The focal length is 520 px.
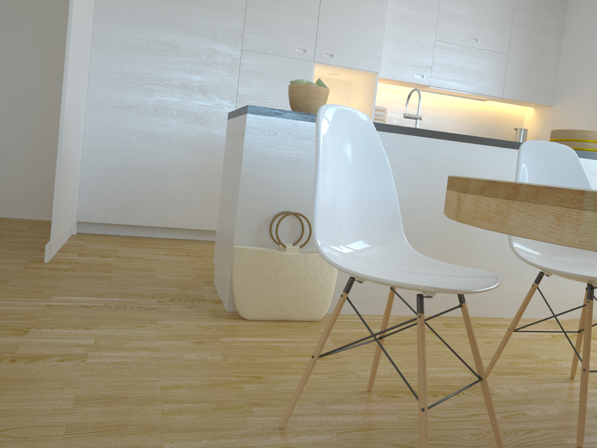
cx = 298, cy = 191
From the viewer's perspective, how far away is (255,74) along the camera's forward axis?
13.5 ft

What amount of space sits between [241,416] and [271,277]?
0.87 meters

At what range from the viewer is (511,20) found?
4958 mm

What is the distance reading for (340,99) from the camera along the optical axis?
495cm

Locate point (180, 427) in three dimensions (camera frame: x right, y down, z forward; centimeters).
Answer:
(-31, 62, 134)

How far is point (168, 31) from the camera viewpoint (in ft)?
12.8

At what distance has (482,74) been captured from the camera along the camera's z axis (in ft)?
16.2

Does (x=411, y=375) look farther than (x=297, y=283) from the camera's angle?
No

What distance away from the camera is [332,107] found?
4.89 feet

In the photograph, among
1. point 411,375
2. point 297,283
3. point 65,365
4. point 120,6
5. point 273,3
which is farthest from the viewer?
point 273,3

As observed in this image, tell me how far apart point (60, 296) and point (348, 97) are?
11.0 feet

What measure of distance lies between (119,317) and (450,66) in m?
3.84

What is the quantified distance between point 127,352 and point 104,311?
1.53 feet

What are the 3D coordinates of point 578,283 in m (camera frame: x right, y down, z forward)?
(1.59, 0.52, 2.93)

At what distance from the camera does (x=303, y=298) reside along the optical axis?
7.62 ft

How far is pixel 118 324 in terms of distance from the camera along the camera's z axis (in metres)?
2.06

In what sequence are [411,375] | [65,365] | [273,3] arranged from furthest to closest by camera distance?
[273,3], [411,375], [65,365]

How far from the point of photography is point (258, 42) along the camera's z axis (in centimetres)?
411

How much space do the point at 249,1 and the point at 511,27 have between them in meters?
2.60

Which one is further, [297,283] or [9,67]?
[9,67]

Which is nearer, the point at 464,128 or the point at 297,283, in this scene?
the point at 297,283

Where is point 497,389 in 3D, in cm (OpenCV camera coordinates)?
(70, 70, 182)

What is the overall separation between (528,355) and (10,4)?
14.4ft
